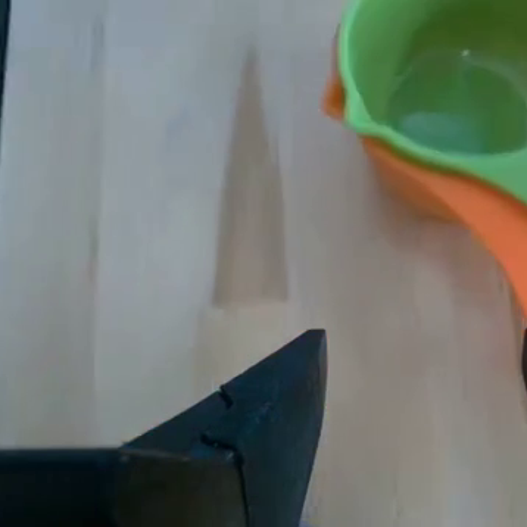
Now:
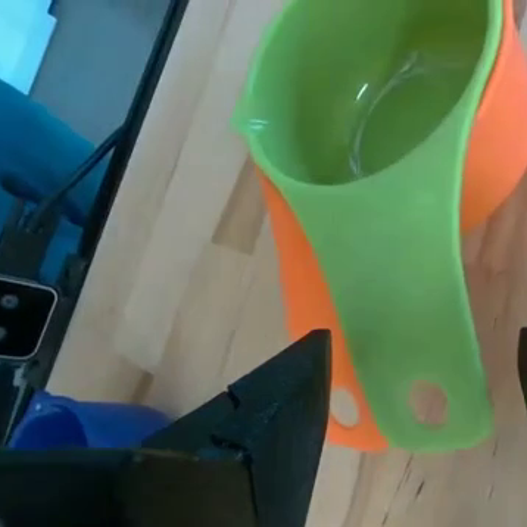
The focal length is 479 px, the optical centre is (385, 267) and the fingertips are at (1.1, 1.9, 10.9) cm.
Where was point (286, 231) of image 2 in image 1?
[492, 211]
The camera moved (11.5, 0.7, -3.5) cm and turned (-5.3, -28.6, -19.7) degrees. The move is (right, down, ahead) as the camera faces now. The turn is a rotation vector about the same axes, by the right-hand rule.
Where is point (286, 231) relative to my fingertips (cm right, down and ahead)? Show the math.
Same point in image 1: (492, 211)
Lens distortion: small
With the camera's turn undone = (492, 211) rotated by (5.3, 28.6, 19.7) degrees = (831, 244)
Parallax in x = 831 - 286 = 545 px
Pixels from centre = 831 - 385 = 446 px
Depth = (focal length * move right - pixels from centre * move ahead) / parallax = (479 * 11.5 - 446 * (-3.5)) / 545 = (5508.5 - (-1561)) / 545 = 7069.5 / 545 = 13.0 cm
Right of the camera = (x - centre x) * depth / focal length = (286 - 385) * 13.0 / 479 = -2.7 cm
Down from the camera = (y - centre y) * depth / focal length = (231 - 267) * 13.0 / 479 = -1.0 cm
Offset = (right, down, depth) - fingertips = (-2.7, -1.0, 13.0) - (1.1, 1.9, 10.9) = (-3.8, -2.9, 2.1) cm
Between the fingers? no
